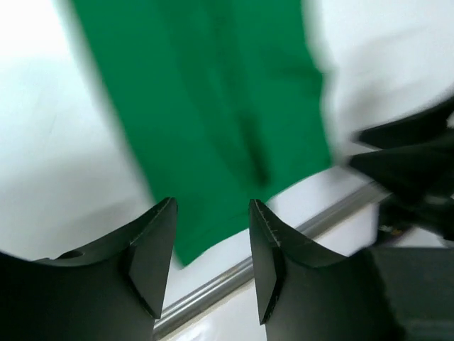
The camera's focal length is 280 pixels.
Input: So how far away from us is the green cloth at <213, 91> in this picture?
A) 0.46 m
B) 0.22 m
Output: B
